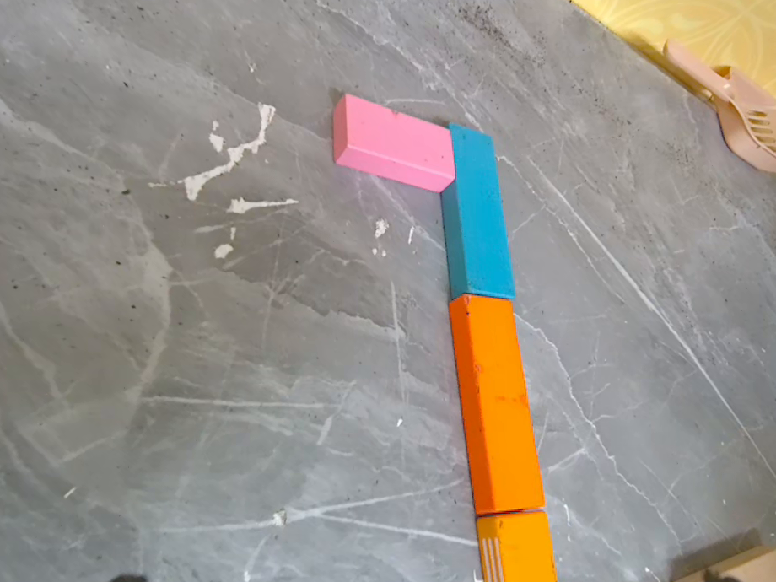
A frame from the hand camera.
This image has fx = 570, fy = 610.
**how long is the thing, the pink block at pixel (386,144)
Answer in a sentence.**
It's 2.5 inches long.

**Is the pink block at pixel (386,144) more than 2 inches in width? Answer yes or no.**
no

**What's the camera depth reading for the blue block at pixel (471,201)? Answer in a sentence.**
I'd say 11.2 inches.

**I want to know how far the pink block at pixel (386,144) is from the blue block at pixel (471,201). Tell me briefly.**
Roughly 2.0 inches.

